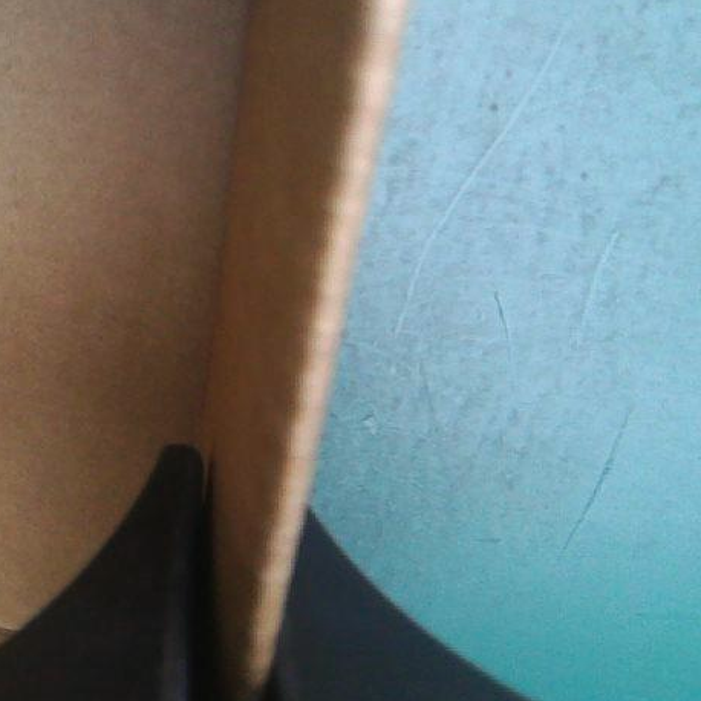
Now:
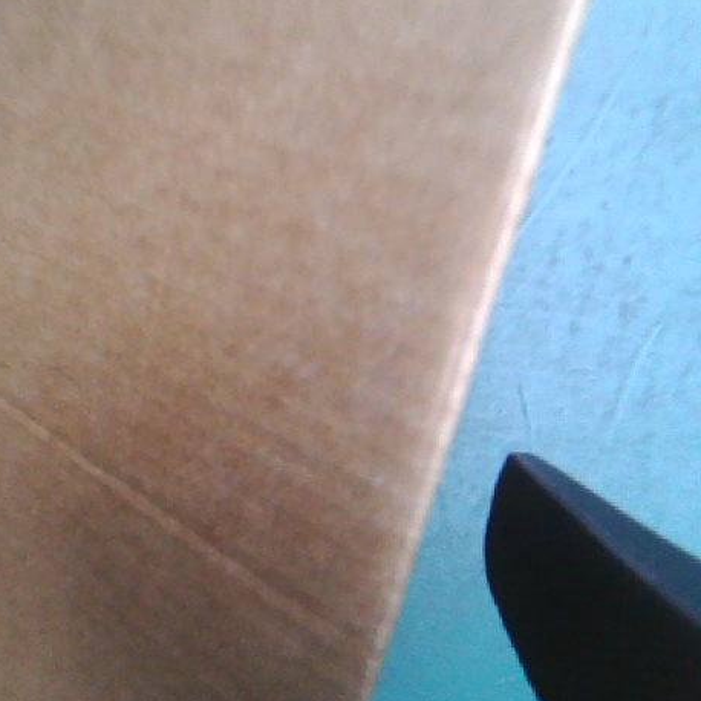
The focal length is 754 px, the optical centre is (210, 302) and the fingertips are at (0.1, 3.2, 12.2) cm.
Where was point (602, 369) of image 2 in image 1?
[569, 274]
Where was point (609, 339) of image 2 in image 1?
[574, 246]
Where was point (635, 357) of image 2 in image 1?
[598, 261]
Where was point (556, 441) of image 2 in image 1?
[531, 342]
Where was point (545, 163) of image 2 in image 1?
[508, 92]
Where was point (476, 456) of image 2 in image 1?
[460, 360]
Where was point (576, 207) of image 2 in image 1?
[536, 130]
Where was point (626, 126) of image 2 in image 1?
[575, 58]
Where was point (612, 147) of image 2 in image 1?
[565, 77]
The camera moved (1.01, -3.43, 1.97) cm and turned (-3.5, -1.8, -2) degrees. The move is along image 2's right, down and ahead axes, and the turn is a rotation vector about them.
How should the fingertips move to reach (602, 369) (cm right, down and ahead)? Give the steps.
In image 1: (569, 274)
Lens distortion: small
Corrected for the turn = (569, 274) rotated by (3.5, 1.8, 2) degrees = (601, 240)
Shift in y = 240 - 369 = -129 px
Pixels from centre = 240 - 302 = -62 px
Depth = (focal length · move down - pixels from centre · move ahead) / shift = (754 · (-3.43) - (-62) · 1.97) / (-129) = (-2586.22 - (-122.14)) / (-129) = -2464.08 / (-129) = 19.1 cm
Right of the camera = (x - centre x) · depth / focal length = (602 - 210) · 19.1 / 754 = 9.9 cm
Down from the camera = (y - centre y) · depth / focal length = (369 - 302) · 19.1 / 754 = 1.7 cm
From the fingertips = (right, down, depth) - fingertips = (9.9, 1.7, 19.1) - (0.1, 3.2, 12.2) = (9.8, -1.5, 6.9) cm
Between the fingers? no
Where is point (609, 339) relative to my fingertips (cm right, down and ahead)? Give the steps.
In image 1: (574, 246)
Lens distortion: small
Corrected for the turn = (574, 246) rotated by (3.5, 1.8, 2) degrees = (609, 212)
Shift in y = 212 - 339 = -127 px
Pixels from centre = 212 - 302 = -90 px
Depth = (focal length · move down - pixels from centre · move ahead) / shift = (754 · (-3.43) - (-90) · 1.97) / (-127) = (-2586.22 - (-177.3)) / (-127) = -2408.92 / (-127) = 19.0 cm
Right of the camera ≈ 9.9 cm
Down from the camera ≈ 0.9 cm
From the fingertips = (right, down, depth) - fingertips = (9.9, 0.9, 19.0) - (0.1, 3.2, 12.2) = (9.8, -2.3, 6.8) cm
Between the fingers? no
